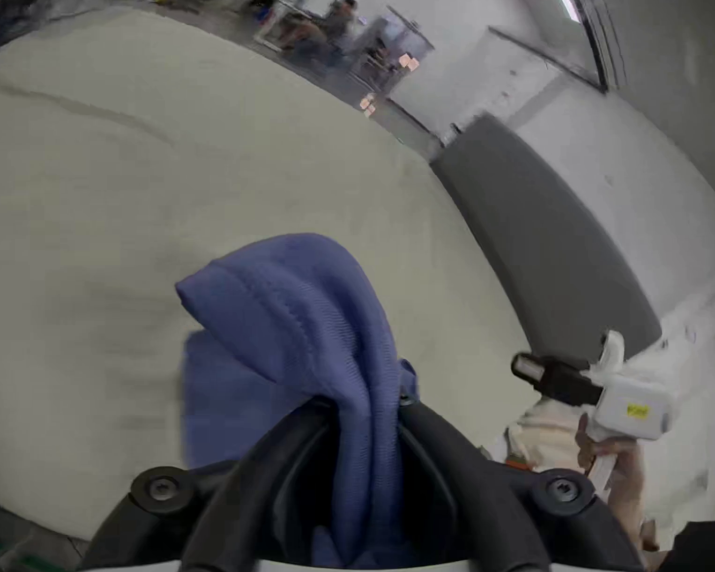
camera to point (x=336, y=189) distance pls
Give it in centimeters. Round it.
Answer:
around 59 centimeters
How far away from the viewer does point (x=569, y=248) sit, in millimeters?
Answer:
around 817 millimeters
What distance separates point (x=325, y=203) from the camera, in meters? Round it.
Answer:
around 0.53 meters
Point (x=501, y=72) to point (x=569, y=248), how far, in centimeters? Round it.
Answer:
around 853 centimeters
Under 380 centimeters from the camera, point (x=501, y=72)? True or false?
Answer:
false
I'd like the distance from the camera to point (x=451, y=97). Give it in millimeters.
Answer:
around 6298 millimeters
